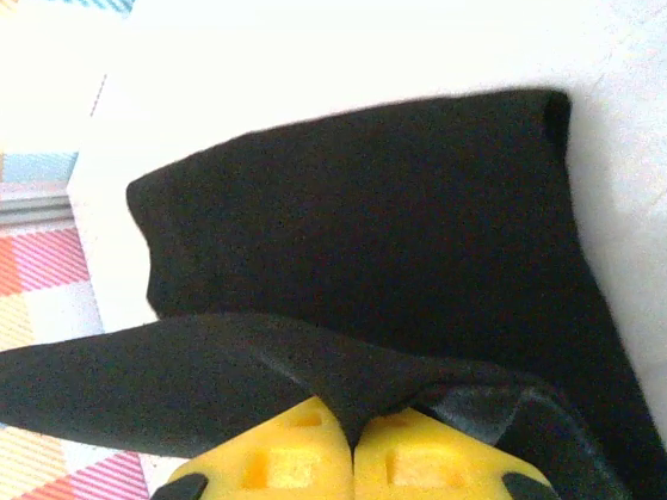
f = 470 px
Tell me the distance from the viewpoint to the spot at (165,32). Around 13.8 in
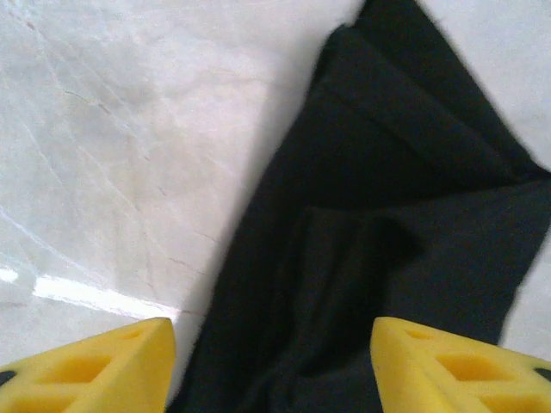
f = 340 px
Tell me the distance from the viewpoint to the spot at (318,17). Around 5.8 in
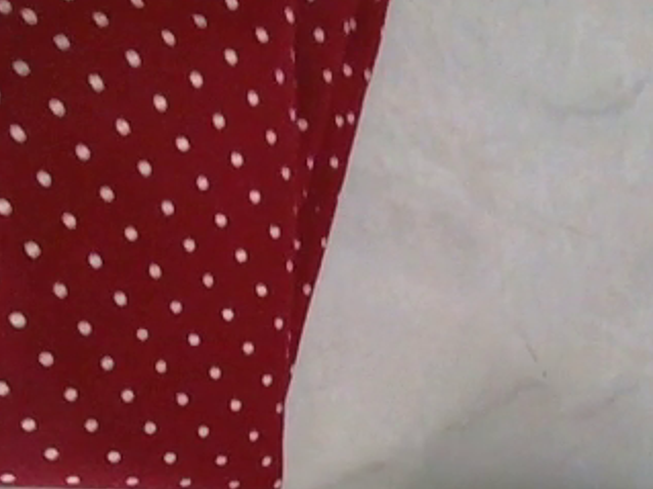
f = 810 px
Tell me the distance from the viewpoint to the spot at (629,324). Around 14.4 in
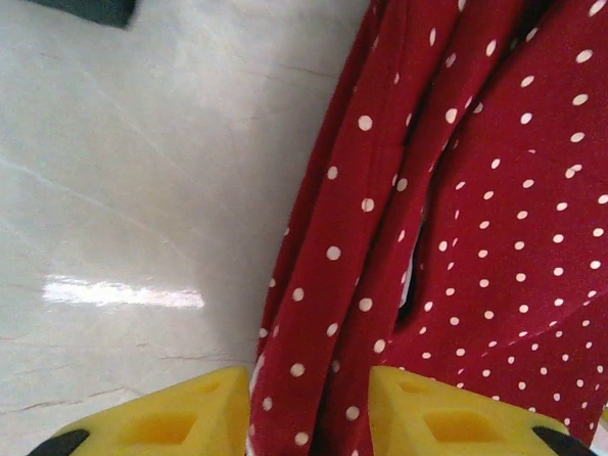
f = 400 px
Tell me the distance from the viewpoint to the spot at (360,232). Around 4.0 in
